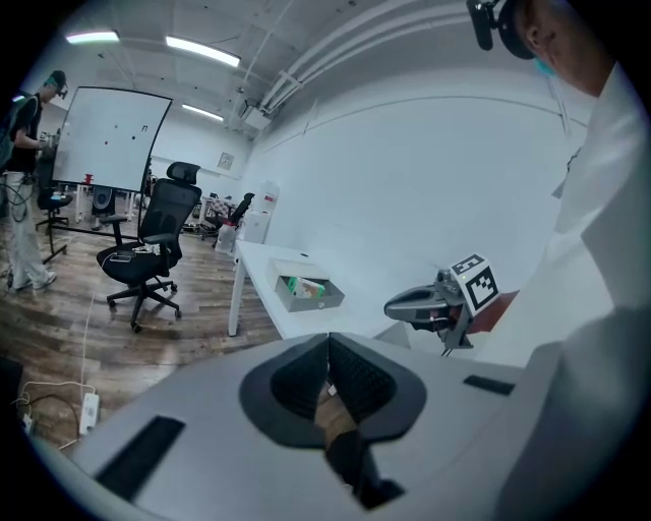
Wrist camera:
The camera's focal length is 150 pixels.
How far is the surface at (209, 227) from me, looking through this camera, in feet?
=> 8.9 feet
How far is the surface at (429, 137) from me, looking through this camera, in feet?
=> 2.1 feet
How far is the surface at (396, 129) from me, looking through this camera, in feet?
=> 2.6 feet
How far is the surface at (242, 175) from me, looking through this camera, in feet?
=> 14.9 feet
